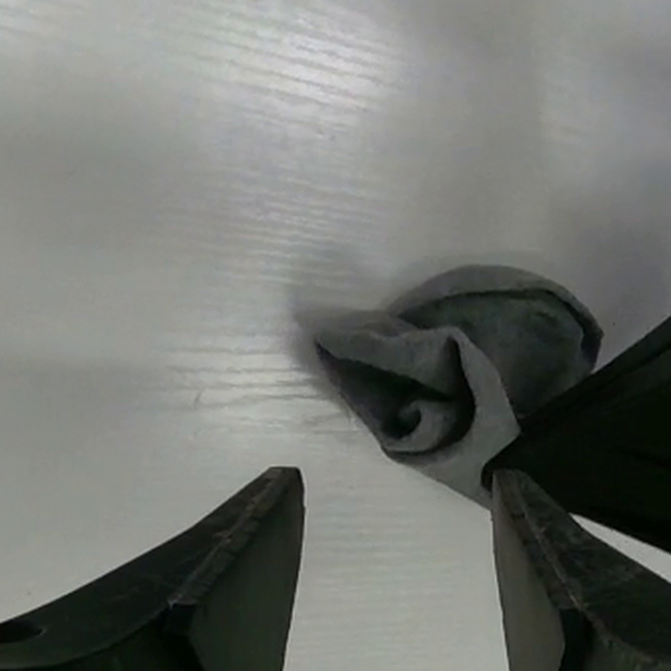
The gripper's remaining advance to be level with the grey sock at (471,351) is 6.6 cm.
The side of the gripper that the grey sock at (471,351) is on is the right.
